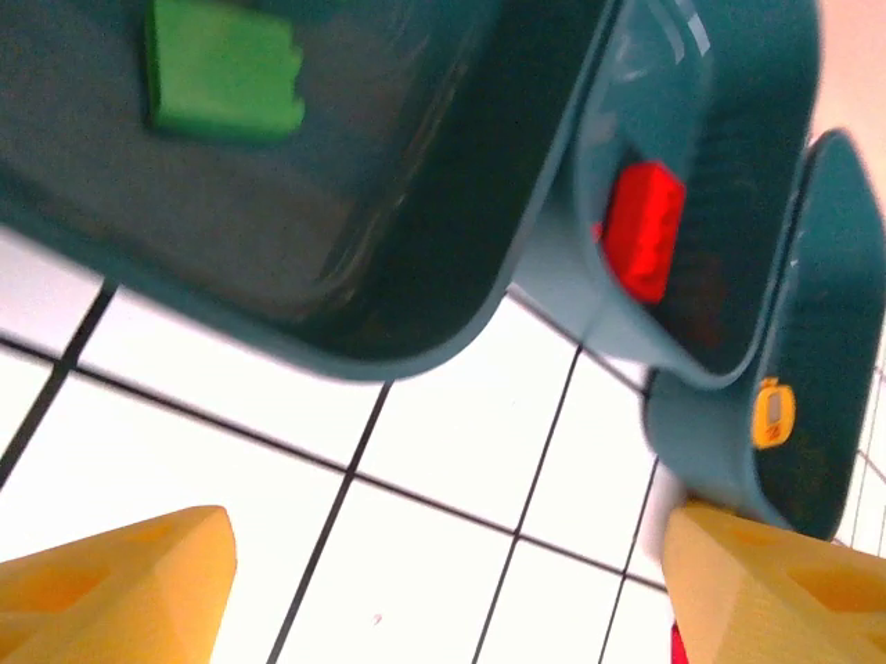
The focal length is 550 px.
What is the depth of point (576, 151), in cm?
17.5
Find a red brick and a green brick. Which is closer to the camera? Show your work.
Red brick: at (644, 228), depth ≈ 27.7 cm
Green brick: at (222, 69), depth ≈ 15.6 cm
Comparison: 15.6 < 27.7
Closer: green brick
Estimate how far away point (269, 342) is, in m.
0.118
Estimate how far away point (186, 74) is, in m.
0.150
